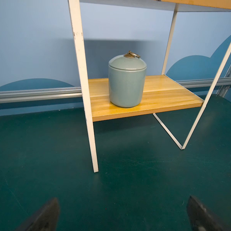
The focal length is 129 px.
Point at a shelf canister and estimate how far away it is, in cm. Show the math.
Pixel: (127, 82)
Edges: (108, 79), (145, 79)
Size in pixels = 145 - 108 = 37 px
True size: about 6.9 cm
Depth = focal length * true size / size in pixels = 129 * 6.9 / 37 = 24.1 cm
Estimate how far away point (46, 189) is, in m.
0.29
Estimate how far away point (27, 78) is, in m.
0.48
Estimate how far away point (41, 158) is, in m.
0.35
